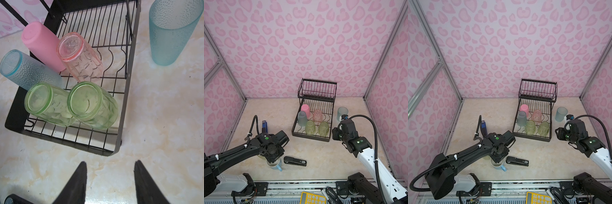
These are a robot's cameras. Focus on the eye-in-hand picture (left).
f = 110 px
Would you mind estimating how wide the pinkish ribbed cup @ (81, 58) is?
7.0cm

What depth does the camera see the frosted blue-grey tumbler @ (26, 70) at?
23.6cm

